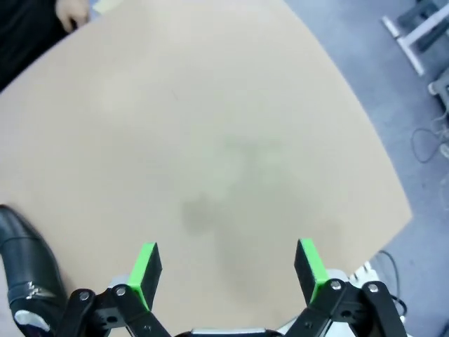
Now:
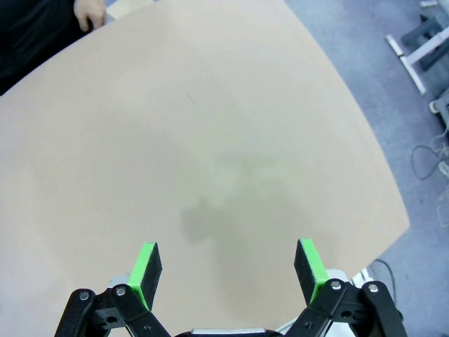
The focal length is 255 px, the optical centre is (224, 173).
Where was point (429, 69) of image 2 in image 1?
[426, 50]
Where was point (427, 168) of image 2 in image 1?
[428, 150]
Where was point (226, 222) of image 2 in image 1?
[219, 221]
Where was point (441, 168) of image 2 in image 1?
[442, 150]
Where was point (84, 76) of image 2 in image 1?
[66, 79]
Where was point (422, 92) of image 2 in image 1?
[420, 73]
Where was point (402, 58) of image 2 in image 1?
[398, 40]
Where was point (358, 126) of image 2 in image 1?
[354, 113]
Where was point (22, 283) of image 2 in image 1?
hidden
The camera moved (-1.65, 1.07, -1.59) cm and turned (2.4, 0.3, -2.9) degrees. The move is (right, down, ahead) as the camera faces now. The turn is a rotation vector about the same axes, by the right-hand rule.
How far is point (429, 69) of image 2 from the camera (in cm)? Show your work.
Same point in image 1: (426, 50)
Lens distortion: too large to triangulate
Depth: about 150.5 cm
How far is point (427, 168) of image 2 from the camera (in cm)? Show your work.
Same point in image 1: (428, 150)
Lens distortion: too large to triangulate
Depth: about 138.1 cm
